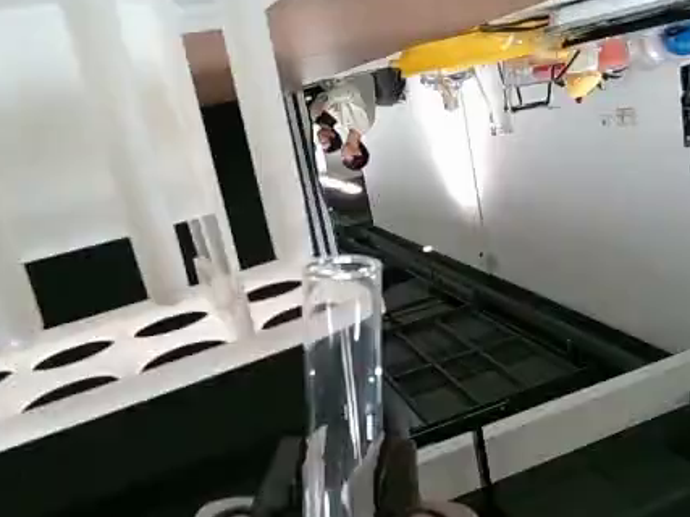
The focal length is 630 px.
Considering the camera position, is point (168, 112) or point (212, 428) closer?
point (168, 112)

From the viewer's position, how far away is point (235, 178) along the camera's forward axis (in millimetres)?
1303

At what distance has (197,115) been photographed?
6.32 inches

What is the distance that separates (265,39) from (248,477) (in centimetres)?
141.2

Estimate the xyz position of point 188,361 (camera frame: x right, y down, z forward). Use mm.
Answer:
(-37, 24, 150)

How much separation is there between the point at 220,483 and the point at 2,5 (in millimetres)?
1415

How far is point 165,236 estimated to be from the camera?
144mm

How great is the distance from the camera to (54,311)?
125.1 centimetres

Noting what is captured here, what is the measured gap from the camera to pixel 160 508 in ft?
4.54

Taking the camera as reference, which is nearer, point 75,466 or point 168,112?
point 168,112

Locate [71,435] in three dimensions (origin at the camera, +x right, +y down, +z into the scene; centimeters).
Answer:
(-55.7, 36.3, 130.6)

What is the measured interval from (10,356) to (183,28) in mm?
111

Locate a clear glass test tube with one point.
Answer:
(343, 406)

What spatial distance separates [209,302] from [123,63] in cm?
8.2

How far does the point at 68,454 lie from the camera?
1312 mm

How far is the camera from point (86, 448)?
131.9 centimetres

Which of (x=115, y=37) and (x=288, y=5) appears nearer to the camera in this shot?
(x=115, y=37)

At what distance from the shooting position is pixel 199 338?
171 mm
